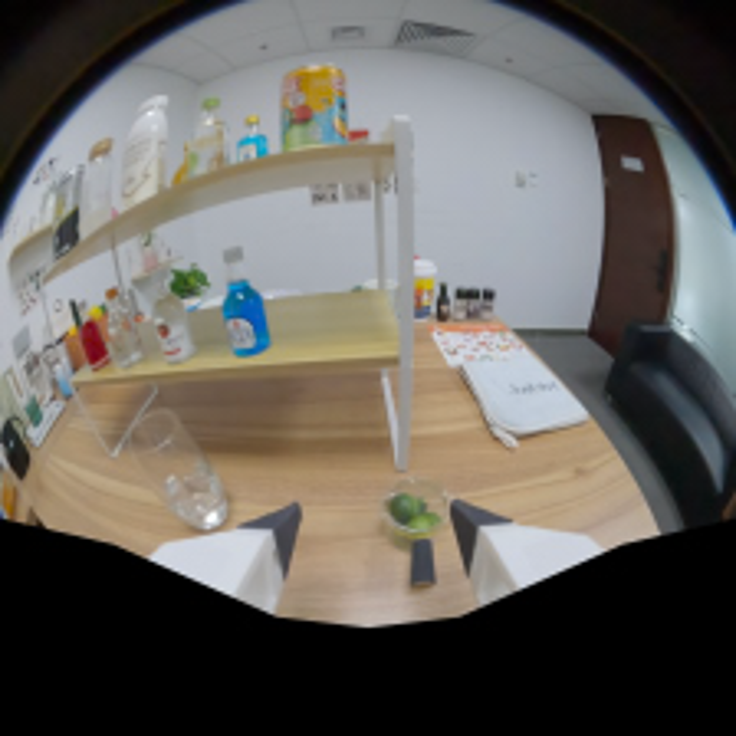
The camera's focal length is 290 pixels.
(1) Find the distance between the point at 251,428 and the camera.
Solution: Looks like 39.9 cm.
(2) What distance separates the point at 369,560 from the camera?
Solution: The depth is 23.3 cm.
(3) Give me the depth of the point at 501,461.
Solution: Roughly 32.5 cm from the viewpoint.
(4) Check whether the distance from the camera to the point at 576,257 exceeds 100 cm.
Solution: yes
